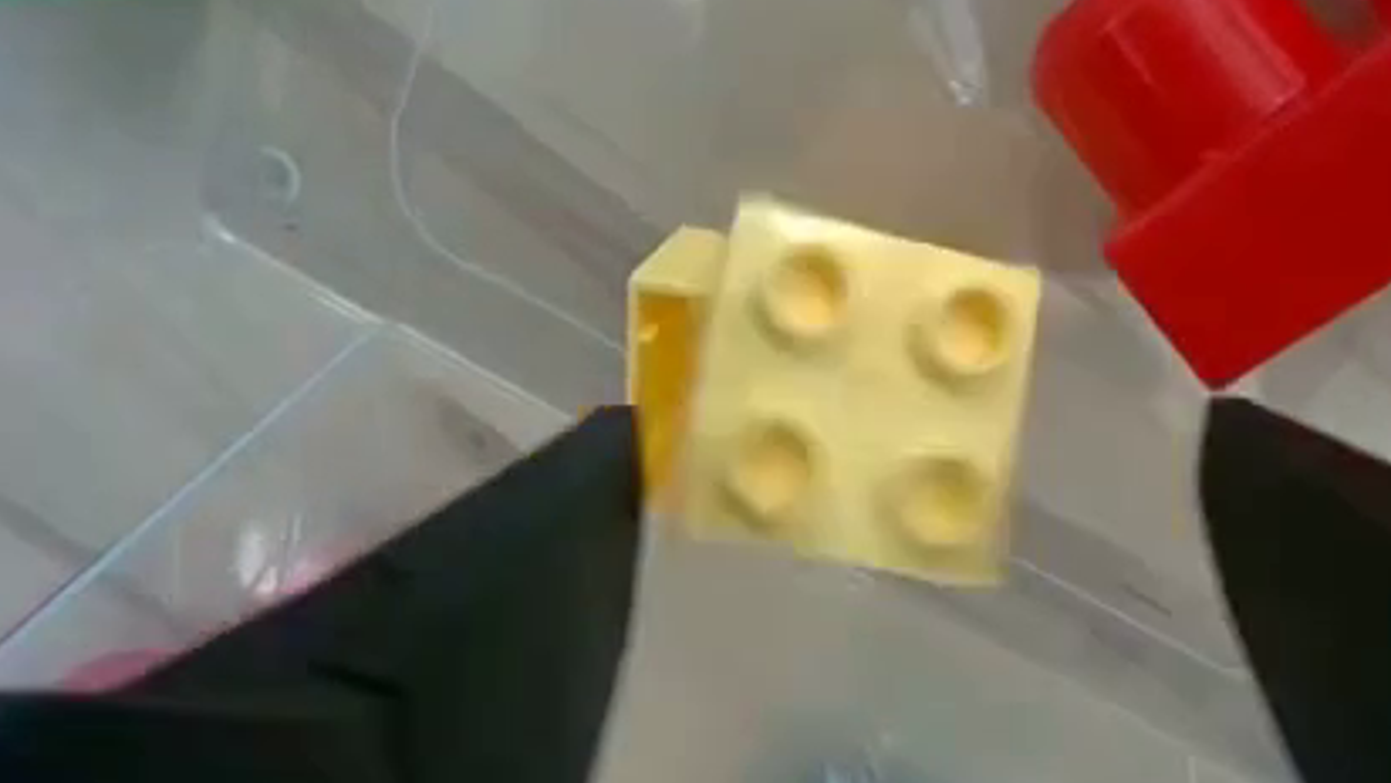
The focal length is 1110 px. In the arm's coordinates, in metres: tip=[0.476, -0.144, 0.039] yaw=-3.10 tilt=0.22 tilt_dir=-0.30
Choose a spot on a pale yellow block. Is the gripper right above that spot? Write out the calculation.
Pale yellow block: pixel (852, 433)
Going straight down, the gripper lands at: (947, 467)
Gap right in the image ~ -0.008 m
Gap up in the image ~ 0.005 m
Image right, in the arm's axes = (cos(yaw), sin(yaw)) = (cos(-3.10), sin(-3.10)) = (-0.999, -0.042)
Image up, in the arm's axes = (-sin(yaw), cos(yaw)) = (0.042, -0.999)
Move = gap right * image right + gap up * image up = -0.008 * (-0.999, -0.042) + 0.005 * (0.042, -0.999) = (0.008, -0.005) m
Goal = tip + move = (0.476, -0.144) + (0.008, -0.005) = (0.484, -0.149) m
Length of the move = sqrt(0.008**2 + (-0.005)**2) = 0.009 m
Lined up (within 0.02 m)? 0.009 < 0.02, so yes
